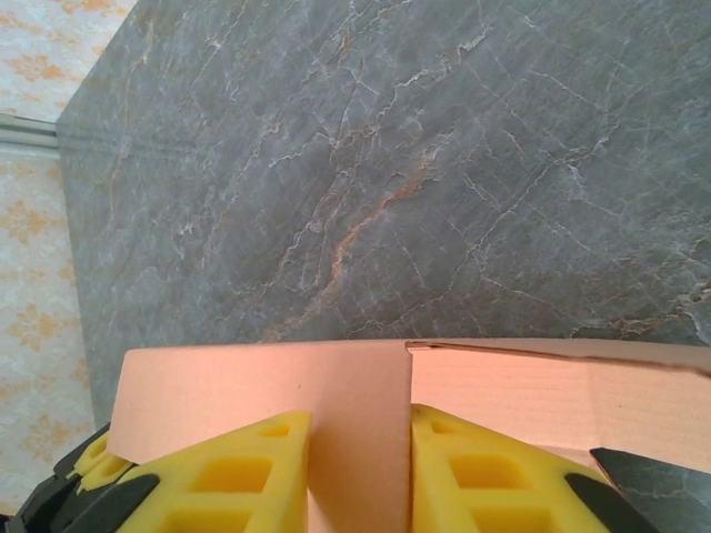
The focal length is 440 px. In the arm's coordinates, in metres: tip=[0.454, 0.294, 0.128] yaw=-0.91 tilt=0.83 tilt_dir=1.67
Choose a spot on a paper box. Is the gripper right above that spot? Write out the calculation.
Paper box: at (359, 376)
Spot straight below the gripper: (361, 426)
Offset right in the picture ≈ 0.005 m
Offset up in the picture ≈ 0.014 m
Picture right, in the arm's axes = (cos(yaw), sin(yaw)) = (cos(-0.91), sin(-0.91)) = (0.614, -0.790)
Picture up, in the arm's axes = (-sin(yaw), cos(yaw)) = (0.790, 0.614)
Move = offset right × picture right + offset up × picture up = 0.005 × (0.614, -0.790) + 0.014 × (0.790, 0.614) = (0.014, 0.005) m
Goal = tip + move = (0.454, 0.294) + (0.014, 0.005) = (0.468, 0.299) m
Distance to move = √(0.014² + 0.005²) = 0.015 m
Lined up (within 0.02 m)? 0.015 < 0.02, so yes
